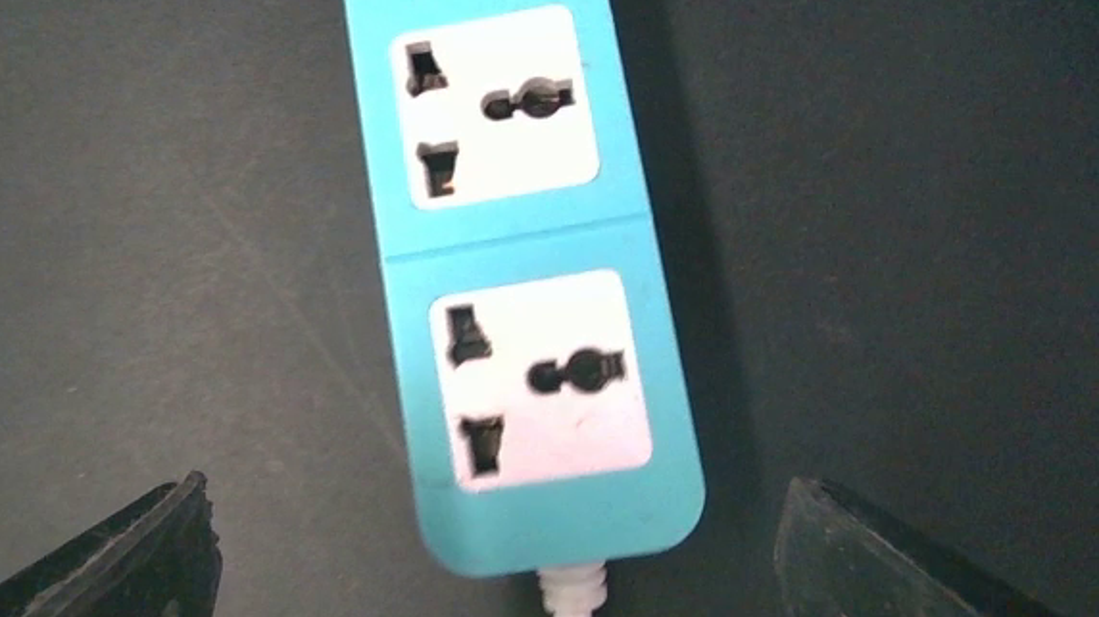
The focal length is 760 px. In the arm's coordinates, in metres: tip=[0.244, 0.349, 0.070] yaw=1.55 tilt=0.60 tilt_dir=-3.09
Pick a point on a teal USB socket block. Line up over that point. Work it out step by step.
Teal USB socket block: pixel (537, 356)
Going straight down, the gripper lands at: (506, 482)
Offset right in the image ≈ 0.006 m
Offset up in the image ≈ 0.021 m
Image right, in the arm's axes = (cos(yaw), sin(yaw)) = (cos(1.55), sin(1.55)) = (0.021, 1.000)
Image up, in the arm's axes = (-sin(yaw), cos(yaw)) = (-1.000, 0.021)
Move = offset right * image right + offset up * image up = 0.006 * (0.021, 1.000) + 0.021 * (-1.000, 0.021) = (-0.021, 0.006) m
Goal = tip + move = (0.244, 0.349) + (-0.021, 0.006) = (0.223, 0.355) m
Distance to move = sqrt((-0.021)^2 + 0.006^2) = 0.022 m
Lined up to begin with (within 0.02 m)? 0.022 >= 0.02, so no
